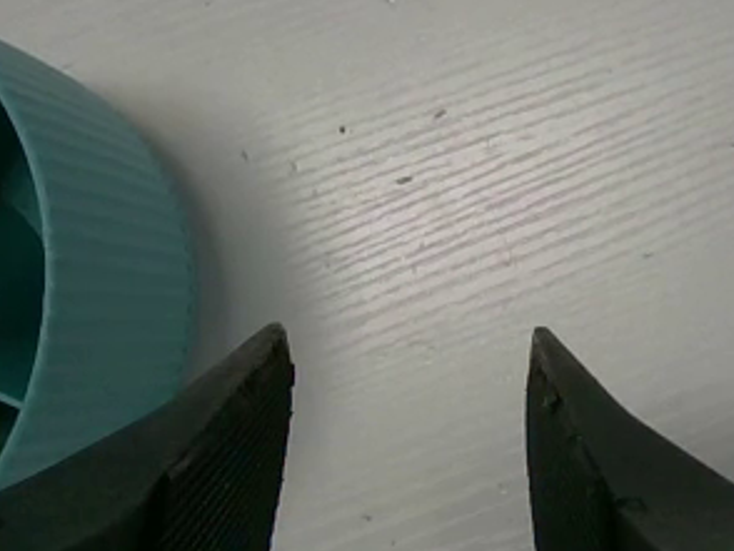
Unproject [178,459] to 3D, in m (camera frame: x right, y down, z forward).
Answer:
(-0.018, 0.018, 0.097)

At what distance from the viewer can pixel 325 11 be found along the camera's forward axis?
30.0 cm

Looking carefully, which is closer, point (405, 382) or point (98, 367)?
point (98, 367)

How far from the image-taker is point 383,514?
0.286 metres

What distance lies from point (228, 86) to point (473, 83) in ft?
0.253

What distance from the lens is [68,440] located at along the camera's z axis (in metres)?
0.226

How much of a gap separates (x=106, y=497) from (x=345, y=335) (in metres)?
0.206

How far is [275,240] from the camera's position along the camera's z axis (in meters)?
0.300

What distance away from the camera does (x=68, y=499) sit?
87 mm

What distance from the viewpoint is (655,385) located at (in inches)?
10.53

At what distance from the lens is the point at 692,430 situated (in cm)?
26.4

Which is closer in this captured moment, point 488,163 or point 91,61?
point 488,163

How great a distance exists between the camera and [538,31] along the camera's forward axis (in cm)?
28.3

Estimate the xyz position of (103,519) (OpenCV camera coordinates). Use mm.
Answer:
(-21, 20, 81)

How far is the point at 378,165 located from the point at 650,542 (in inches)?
8.95

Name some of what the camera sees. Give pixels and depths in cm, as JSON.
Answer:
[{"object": "organiser", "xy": [98, 282], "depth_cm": 22.8}]

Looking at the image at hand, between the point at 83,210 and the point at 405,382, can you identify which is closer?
the point at 83,210
